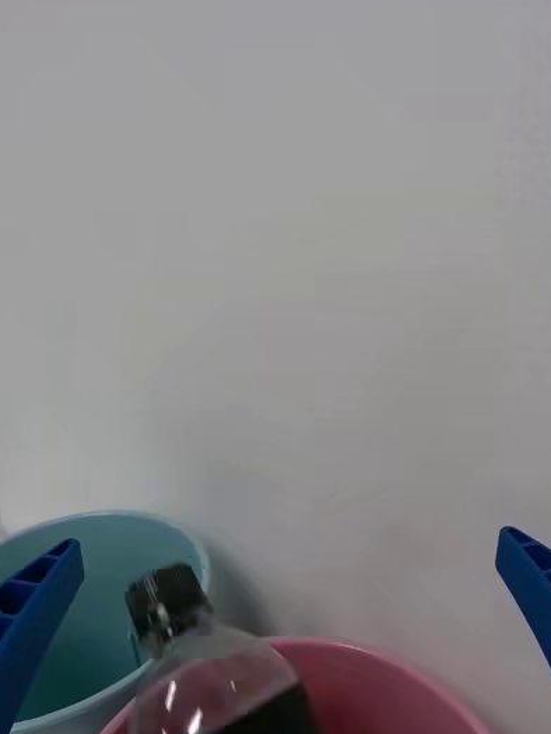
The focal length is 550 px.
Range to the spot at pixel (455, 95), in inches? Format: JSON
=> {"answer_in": 6.9}
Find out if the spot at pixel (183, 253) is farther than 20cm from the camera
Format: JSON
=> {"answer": true}
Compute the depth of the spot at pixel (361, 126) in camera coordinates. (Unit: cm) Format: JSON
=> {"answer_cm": 20.2}
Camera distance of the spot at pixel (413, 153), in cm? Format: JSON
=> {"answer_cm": 19.2}
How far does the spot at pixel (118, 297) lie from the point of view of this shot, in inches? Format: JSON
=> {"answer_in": 14.1}
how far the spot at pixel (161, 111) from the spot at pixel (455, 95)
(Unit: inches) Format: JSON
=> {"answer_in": 6.1}
